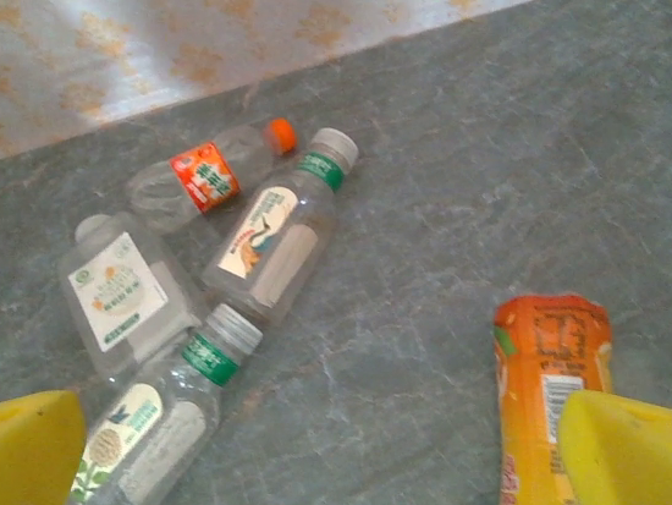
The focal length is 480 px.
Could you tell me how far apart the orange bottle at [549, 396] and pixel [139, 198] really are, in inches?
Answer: Around 13.2in.
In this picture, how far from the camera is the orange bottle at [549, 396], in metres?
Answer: Looks like 0.253m.
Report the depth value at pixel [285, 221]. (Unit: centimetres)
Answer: Depth: 34.9cm.
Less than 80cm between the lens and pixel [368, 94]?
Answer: Yes.
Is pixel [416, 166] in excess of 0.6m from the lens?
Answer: No.
